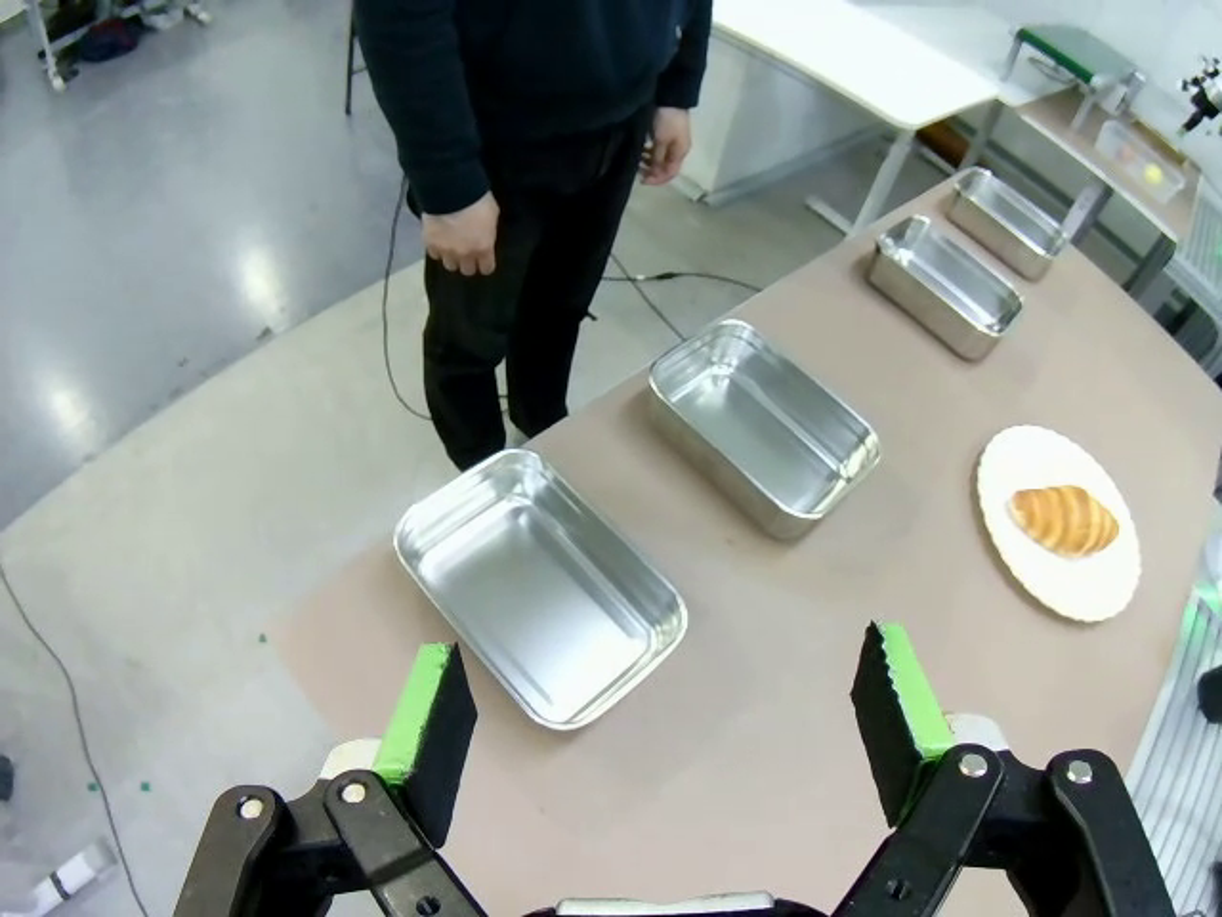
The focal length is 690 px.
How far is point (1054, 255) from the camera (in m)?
0.82
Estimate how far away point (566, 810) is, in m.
0.42
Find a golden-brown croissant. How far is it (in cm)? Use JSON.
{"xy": [1062, 516], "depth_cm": 56.5}
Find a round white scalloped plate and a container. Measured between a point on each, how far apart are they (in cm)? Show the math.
Round white scalloped plate: pixel (1093, 587), depth ≈ 55.8 cm
Container: pixel (783, 447), depth ≈ 60.3 cm
Difference across the image ≈ 34.6 cm
Depth difference = 60.3 − 55.8 = 4.5 cm
Straight-line distance = √(difference across the image² + depth difference²) = √(34.6² + 4.5²) = 34.9 cm
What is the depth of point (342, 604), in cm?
46.9
